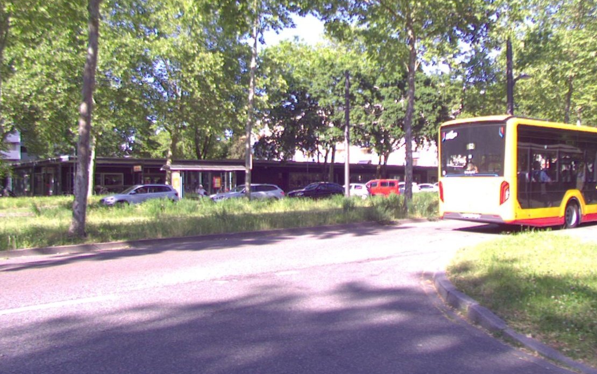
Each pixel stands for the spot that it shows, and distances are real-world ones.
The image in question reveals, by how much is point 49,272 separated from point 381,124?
46.7 metres

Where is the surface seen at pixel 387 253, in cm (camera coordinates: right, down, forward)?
(195, 140, 1163)

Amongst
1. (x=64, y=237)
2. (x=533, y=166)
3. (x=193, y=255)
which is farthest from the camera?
(x=533, y=166)

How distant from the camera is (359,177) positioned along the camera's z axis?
7401cm

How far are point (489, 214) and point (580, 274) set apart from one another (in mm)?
6746

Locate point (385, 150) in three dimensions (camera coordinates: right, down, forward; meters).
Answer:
(8.62, -3.56, 52.58)

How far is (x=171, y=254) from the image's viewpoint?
39.2 ft

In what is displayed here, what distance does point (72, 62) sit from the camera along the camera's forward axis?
120 feet

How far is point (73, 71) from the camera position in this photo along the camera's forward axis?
36.7 metres

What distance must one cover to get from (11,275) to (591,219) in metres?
15.9

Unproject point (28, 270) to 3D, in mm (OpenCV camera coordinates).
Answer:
(-4968, 1483, 10114)

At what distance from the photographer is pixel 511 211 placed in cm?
1401

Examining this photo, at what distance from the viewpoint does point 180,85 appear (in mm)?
41317

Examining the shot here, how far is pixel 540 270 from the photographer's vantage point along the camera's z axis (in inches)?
312

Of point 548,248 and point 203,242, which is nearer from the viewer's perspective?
point 548,248

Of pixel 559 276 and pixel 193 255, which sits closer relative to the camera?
pixel 559 276

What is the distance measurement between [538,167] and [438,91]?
162 feet

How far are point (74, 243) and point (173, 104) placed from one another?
31257 mm

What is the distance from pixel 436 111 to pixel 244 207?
33.9 m

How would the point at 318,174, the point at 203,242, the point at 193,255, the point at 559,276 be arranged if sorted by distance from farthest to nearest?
the point at 318,174, the point at 203,242, the point at 193,255, the point at 559,276

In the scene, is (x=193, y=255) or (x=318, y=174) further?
(x=318, y=174)

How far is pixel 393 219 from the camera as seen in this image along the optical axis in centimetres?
1843

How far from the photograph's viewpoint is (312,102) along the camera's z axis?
5308 cm
